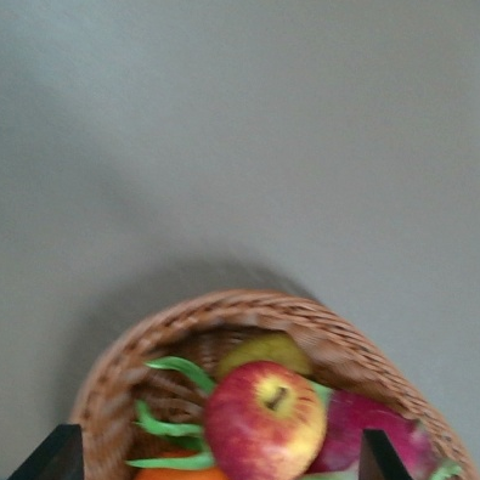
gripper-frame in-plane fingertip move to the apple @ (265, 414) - 1.8 centimeters to the right, then 2.1 centimeters down.
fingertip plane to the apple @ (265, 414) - 9.2 centimeters.
